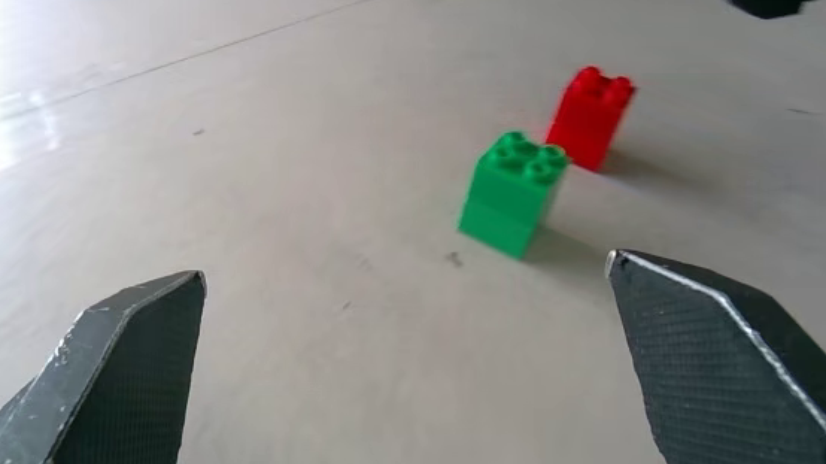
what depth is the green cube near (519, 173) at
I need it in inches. The green cube near (519, 173) has a depth from the camera of 9 inches.
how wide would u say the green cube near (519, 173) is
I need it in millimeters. The width of the green cube near (519, 173) is 31 millimeters.
